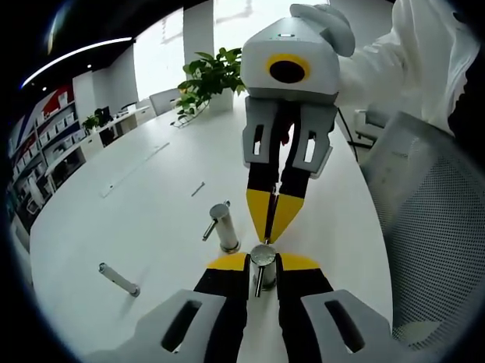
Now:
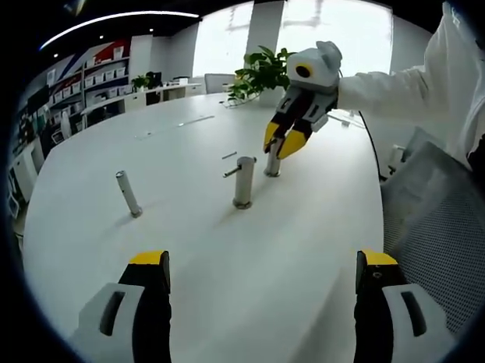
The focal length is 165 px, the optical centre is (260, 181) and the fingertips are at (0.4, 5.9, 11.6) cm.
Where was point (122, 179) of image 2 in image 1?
[108, 272]
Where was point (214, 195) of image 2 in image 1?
[197, 243]
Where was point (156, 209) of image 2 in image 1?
[149, 280]
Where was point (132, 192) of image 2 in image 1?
[122, 277]
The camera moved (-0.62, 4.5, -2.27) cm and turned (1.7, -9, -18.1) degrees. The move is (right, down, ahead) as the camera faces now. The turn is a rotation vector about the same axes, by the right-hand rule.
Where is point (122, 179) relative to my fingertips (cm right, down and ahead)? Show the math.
Same point in image 1: (108, 272)
Lens distortion: too large to triangulate
Depth by eye ≈ 13.7 cm
Right of the camera ≈ -15.3 cm
Down from the camera ≈ -0.2 cm
From the fingertips = (right, down, depth) - fingertips = (-15.3, -0.2, 13.7) - (0.4, 5.9, 11.6) = (-15.7, -6.1, 2.1) cm
If I closed now, would that point be between the fingertips? no
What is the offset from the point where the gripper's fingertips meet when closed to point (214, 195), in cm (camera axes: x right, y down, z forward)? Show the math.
Same point in image 1: (197, 243)
Lens distortion: too large to triangulate
Depth by eye ≈ 22.6 cm
Right of the camera = (x - centre x) * depth / focal length = (214 - 260) * 22.6 / 165 = -6.3 cm
Down from the camera = (y - centre y) * depth / focal length = (195 - 181) * 22.6 / 165 = 1.9 cm
From the fingertips = (right, down, depth) - fingertips = (-6.3, 1.9, 22.6) - (0.4, 5.9, 11.6) = (-6.7, -4.0, 11.0) cm
If I closed now, would that point be between the fingertips? no
